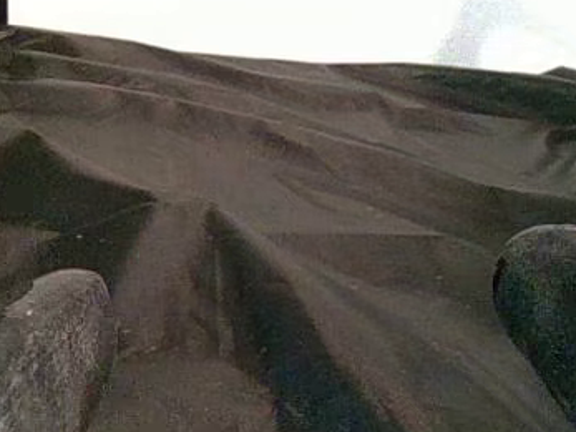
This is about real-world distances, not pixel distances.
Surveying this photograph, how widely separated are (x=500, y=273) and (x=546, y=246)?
10 mm

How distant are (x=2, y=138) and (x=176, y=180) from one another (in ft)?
0.299

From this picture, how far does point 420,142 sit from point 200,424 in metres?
0.286

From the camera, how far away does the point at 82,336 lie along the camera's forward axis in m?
0.085

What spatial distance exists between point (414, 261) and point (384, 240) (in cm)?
1.8

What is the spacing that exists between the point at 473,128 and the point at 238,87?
0.170m

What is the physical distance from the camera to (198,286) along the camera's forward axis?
9.93 inches

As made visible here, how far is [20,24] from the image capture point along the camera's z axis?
580 mm

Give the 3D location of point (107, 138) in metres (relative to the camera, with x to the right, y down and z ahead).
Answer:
(-0.099, -0.042, 0.368)

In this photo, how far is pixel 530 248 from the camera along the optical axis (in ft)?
0.319

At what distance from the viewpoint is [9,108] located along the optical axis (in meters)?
0.385

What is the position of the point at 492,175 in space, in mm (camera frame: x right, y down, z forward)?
(122, -24, 411)

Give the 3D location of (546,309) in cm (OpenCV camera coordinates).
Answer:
(3.5, 1.3, 9.4)

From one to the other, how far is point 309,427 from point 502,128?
35.6cm

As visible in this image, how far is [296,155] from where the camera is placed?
38.1cm

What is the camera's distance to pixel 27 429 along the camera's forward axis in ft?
0.228

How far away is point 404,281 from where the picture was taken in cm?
27.7

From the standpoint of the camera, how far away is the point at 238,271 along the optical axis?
260 mm
